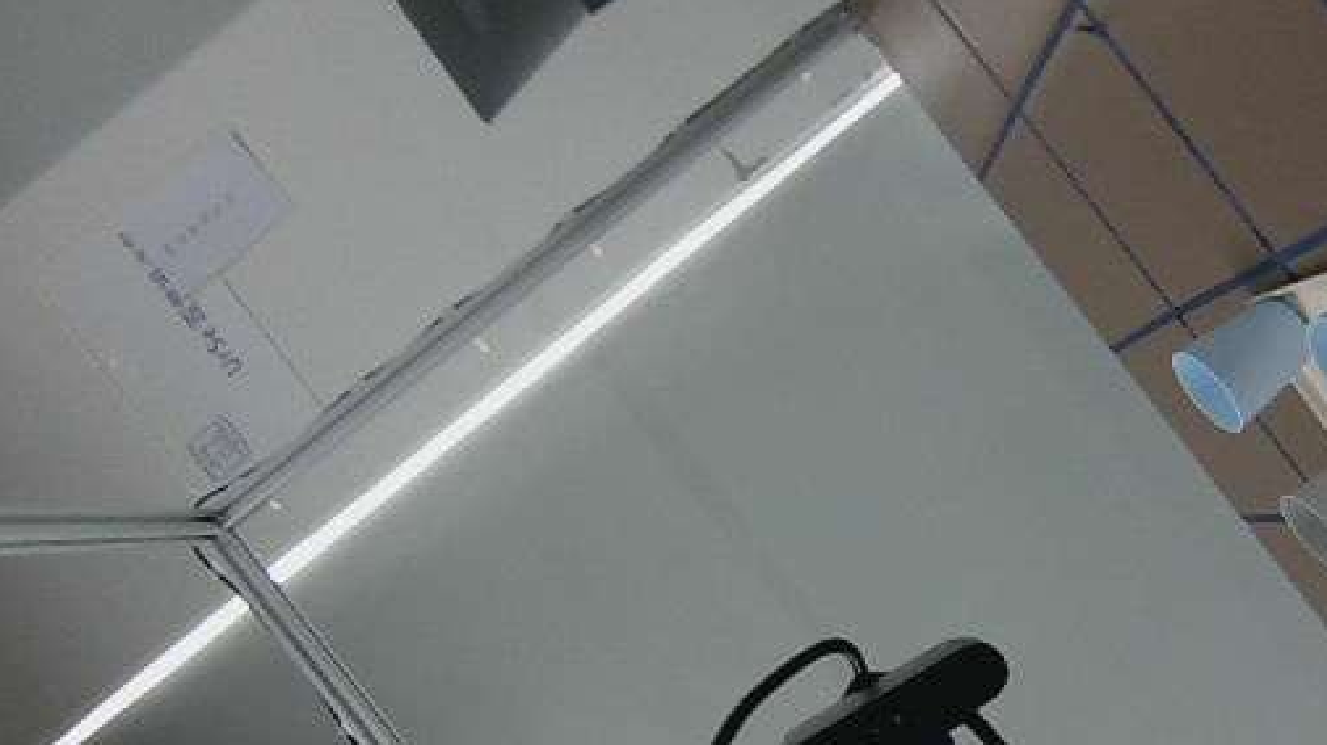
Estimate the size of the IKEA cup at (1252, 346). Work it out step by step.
Real span ≈ 9.9 cm
Edges: (1195, 403), (1292, 307)
Span in pixels = √((1292 - 1195)² + (403 - 307)²) = 136 px
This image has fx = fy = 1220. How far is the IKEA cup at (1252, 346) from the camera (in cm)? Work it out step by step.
Depth = focal length · real span / span in pixels = 1220 · 9.9 / 136 = 88.8 cm
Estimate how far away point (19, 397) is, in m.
2.472
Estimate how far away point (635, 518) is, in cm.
252.5
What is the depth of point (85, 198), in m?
2.463
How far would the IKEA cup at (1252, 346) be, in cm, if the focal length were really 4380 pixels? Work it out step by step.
Depth = focal length · real span / span in pixels = 4380 · 9.9 / 136 = 318.8 cm
